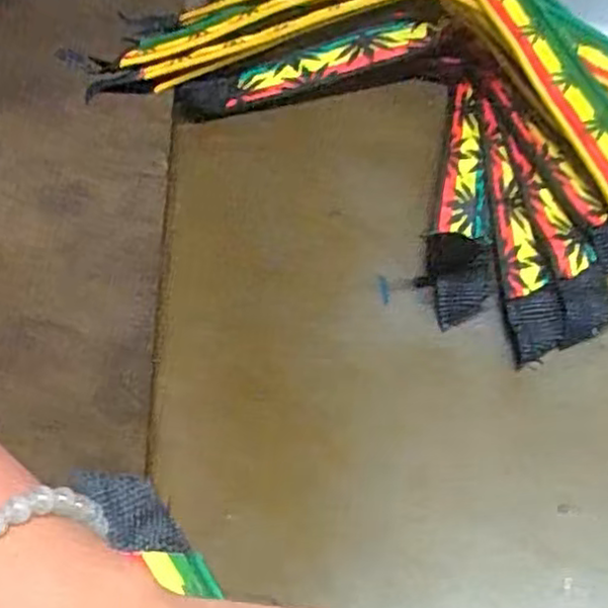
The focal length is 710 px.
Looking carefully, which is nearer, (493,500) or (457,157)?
(493,500)

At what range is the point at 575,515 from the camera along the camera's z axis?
10.11 inches

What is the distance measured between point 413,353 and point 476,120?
0.150 m

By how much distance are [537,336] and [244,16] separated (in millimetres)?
255

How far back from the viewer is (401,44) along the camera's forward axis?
1.375 ft

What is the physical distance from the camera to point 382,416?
0.293m

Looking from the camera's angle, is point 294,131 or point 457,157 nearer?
point 457,157

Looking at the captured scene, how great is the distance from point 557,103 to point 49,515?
0.298 metres

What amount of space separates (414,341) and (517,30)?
182 mm

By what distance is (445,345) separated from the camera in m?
0.309

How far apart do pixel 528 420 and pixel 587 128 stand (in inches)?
5.99

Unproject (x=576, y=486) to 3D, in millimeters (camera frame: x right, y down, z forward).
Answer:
(104, 69, 264)

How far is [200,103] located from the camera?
424mm

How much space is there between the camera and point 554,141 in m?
0.358

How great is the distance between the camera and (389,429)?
28.9 centimetres

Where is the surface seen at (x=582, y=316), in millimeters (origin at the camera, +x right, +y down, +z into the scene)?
(122, 5, 306)

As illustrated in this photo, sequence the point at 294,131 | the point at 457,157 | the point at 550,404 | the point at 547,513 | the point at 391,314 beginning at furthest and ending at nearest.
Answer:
the point at 294,131 → the point at 457,157 → the point at 391,314 → the point at 550,404 → the point at 547,513

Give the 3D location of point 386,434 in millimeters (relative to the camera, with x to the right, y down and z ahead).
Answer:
(34, 53, 288)

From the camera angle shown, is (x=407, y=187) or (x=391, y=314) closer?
(x=391, y=314)

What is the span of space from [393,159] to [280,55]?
0.098 m

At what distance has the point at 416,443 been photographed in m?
0.284

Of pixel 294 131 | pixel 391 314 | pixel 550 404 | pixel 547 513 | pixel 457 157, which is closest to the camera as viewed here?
pixel 547 513

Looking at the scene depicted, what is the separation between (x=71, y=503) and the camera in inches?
8.63
